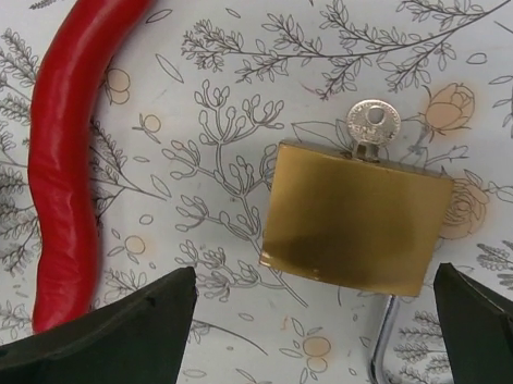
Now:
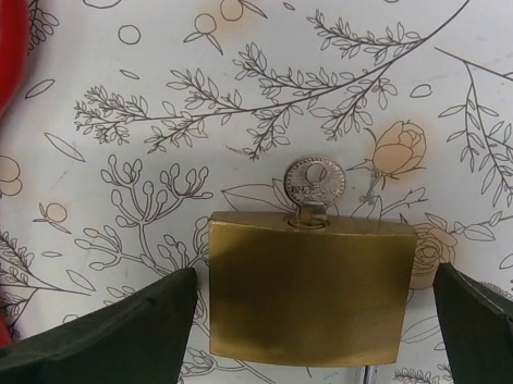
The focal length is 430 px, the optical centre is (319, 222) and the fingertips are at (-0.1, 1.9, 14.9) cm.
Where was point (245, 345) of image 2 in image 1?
[291, 259]
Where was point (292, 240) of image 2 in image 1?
[347, 171]
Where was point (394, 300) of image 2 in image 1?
[425, 244]
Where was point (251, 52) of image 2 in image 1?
[336, 6]
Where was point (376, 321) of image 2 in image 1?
[407, 257]
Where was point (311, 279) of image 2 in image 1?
[358, 206]
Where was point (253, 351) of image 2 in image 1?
[296, 267]
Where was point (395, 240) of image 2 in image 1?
[436, 184]
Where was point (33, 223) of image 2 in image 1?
[131, 130]
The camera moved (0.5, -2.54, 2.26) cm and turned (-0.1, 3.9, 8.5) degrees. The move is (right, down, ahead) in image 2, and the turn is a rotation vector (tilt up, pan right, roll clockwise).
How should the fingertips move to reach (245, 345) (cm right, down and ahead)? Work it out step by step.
Same point in image 1: (291, 259)
Lens distortion: small
Corrected for the turn = (291, 259) rotated by (0.1, -3.9, -8.5) degrees = (267, 264)
Shift in y = 264 − 345 = -81 px
Pixels from centre = 264 − 222 = 42 px
Depth = (focal length × move down − pixels from centre × move ahead) / shift = (430 × (-2.54) − 42 × 2.26) / (-81) = (-1092.2 − 94.92) / (-81) = -1187.12 / (-81) = 14.7 cm
Right of the camera = (x − centre x) × depth / focal length = (245 − 319) × 14.7 / 430 = -2.5 cm
Down from the camera = (y − centre y) × depth / focal length = (345 − 222) × 14.7 / 430 = 4.2 cm
From the fingertips = (right, down, depth) − fingertips = (-2.5, 4.2, 14.7) − (-0.1, 1.9, 14.9) = (-2.4, 2.3, -0.2) cm
Between the fingers? maybe
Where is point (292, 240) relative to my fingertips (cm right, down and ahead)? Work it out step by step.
Same point in image 1: (347, 171)
Lens distortion: small
Corrected for the turn = (347, 171) rotated by (0.1, -3.9, -8.5) degrees = (310, 169)
Shift in y = 169 − 240 = -71 px
Pixels from centre = 169 − 222 = -53 px
Depth = (focal length × move down − pixels from centre × move ahead) / shift = (430 × (-2.54) − (-53) × 2.26) / (-71) = (-1092.2 − (-119.78)) / (-71) = -972.42 / (-71) = 13.7 cm
Right of the camera = (x − centre x) × depth / focal length = (292 − 319) × 13.7 / 430 = -0.9 cm
Down from the camera = (y − centre y) × depth / focal length = (240 − 222) × 13.7 / 430 = 0.6 cm
From the fingertips = (right, down, depth) − fingertips = (-0.9, 0.6, 13.7) − (-0.1, 1.9, 14.9) = (-0.8, -1.3, -1.2) cm
Between the fingers? maybe
